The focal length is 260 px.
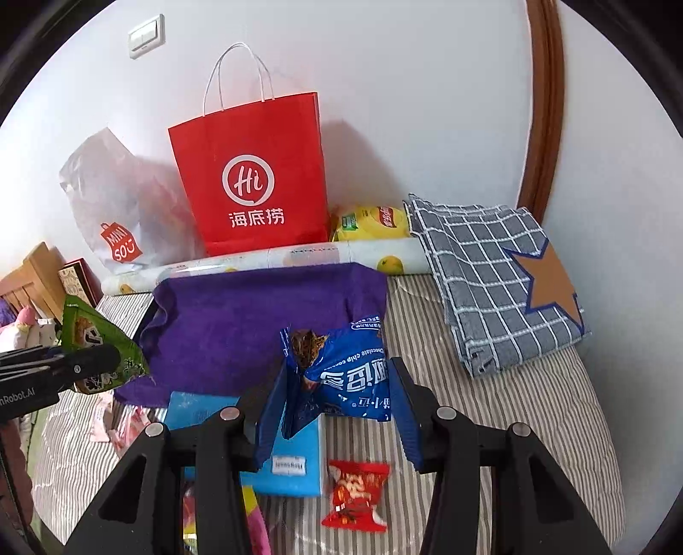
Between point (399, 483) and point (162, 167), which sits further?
point (162, 167)

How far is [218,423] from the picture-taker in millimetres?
65

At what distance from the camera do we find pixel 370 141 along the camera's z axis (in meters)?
0.42

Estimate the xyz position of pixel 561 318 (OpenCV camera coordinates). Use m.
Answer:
(0.338, 0.032, 0.287)

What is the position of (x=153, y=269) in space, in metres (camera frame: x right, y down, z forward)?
(-0.334, -0.050, 0.397)

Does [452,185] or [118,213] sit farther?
[452,185]

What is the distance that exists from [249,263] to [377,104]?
1.176 feet

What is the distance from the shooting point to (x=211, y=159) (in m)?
0.32

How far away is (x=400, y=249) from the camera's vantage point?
15.50 inches

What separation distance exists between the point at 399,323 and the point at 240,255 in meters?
0.26

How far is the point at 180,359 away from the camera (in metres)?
0.31

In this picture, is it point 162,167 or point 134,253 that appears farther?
point 162,167

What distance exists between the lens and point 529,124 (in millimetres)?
359

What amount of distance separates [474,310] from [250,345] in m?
0.28

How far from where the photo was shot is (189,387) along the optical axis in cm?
27.7

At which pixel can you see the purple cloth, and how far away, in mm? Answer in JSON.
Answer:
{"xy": [255, 324], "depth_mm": 348}

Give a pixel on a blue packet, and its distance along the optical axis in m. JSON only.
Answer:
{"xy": [341, 376], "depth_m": 0.105}

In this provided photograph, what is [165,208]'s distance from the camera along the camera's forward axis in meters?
0.38

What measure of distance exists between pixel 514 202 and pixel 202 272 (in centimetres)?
67.6
